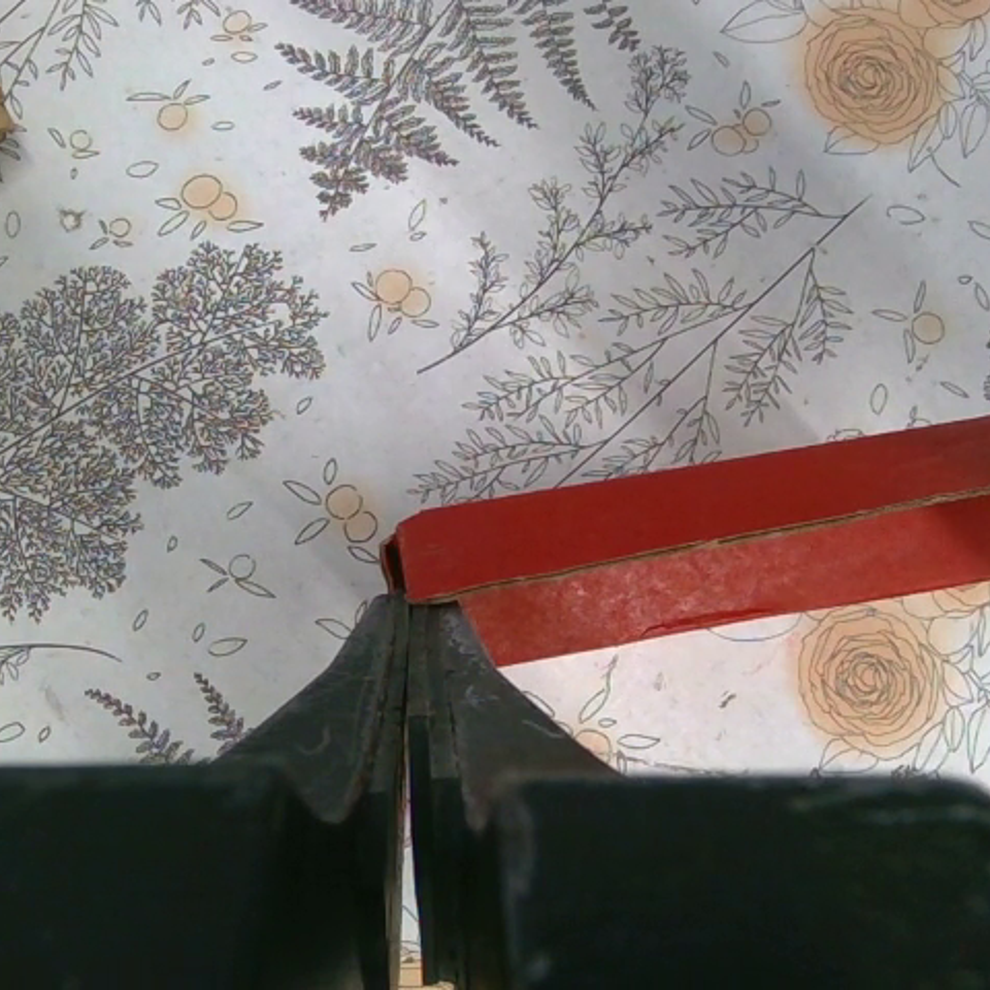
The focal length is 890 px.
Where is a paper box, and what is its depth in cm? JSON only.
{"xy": [955, 504], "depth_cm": 15.1}
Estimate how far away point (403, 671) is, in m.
0.11
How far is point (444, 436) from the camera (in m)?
0.24
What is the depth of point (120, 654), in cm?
22.9
